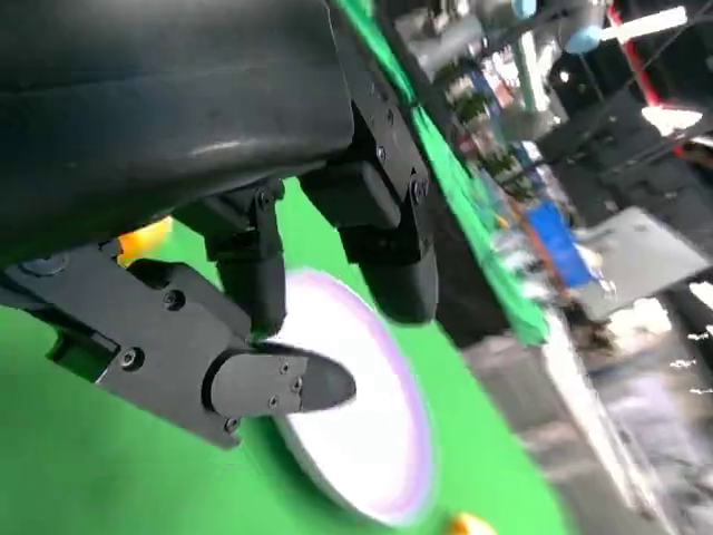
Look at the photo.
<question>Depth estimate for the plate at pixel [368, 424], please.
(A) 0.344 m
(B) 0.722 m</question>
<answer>A</answer>
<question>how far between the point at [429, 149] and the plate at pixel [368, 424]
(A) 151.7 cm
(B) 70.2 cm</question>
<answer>B</answer>
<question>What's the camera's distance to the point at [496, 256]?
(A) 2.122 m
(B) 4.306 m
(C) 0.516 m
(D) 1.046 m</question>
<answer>D</answer>
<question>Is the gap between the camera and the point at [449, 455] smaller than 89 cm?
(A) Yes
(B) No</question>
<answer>A</answer>
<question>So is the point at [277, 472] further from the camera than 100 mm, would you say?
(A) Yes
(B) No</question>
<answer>A</answer>
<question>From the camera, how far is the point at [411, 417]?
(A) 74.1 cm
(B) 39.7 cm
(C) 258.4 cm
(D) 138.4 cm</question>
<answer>B</answer>
